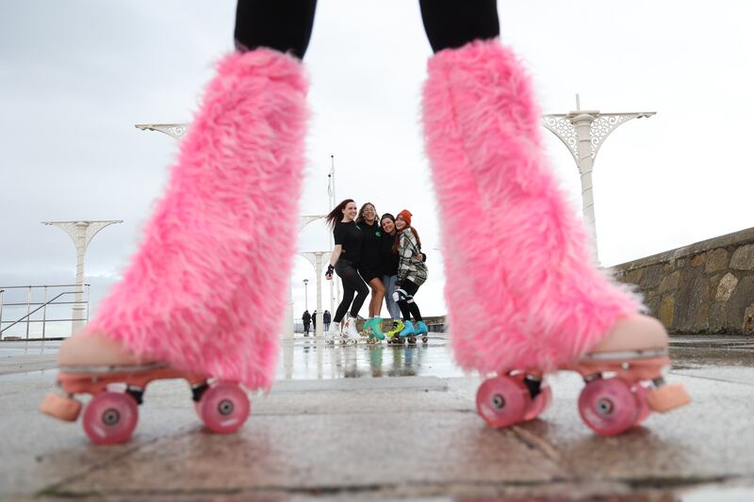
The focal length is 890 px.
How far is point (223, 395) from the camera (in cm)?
98.5
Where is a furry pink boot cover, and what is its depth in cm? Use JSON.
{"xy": [222, 230], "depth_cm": 97.5}
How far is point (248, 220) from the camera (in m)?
0.99
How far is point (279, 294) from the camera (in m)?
1.03
